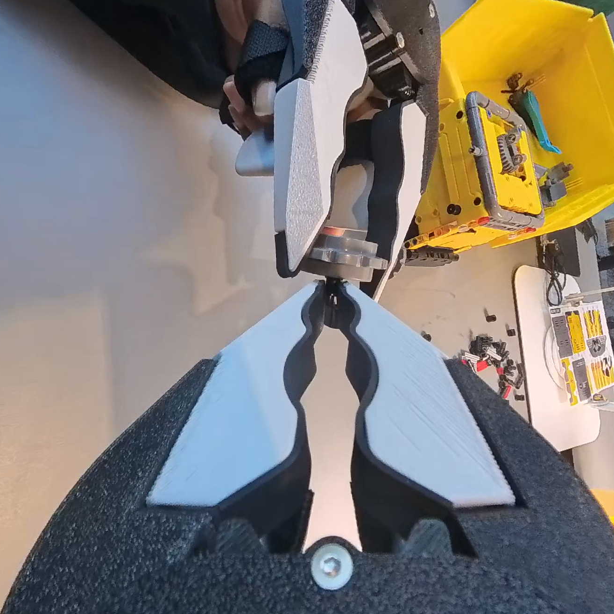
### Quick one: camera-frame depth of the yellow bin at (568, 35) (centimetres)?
The depth is 47.1cm.

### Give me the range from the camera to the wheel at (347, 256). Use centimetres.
Roughly 13.2cm from the viewpoint.

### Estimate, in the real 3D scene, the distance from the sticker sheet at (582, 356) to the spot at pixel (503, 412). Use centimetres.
Around 50.9cm.

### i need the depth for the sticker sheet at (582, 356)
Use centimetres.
About 46.7cm.

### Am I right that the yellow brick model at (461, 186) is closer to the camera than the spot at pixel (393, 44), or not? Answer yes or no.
No.

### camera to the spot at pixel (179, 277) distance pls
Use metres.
Estimated at 0.249m.

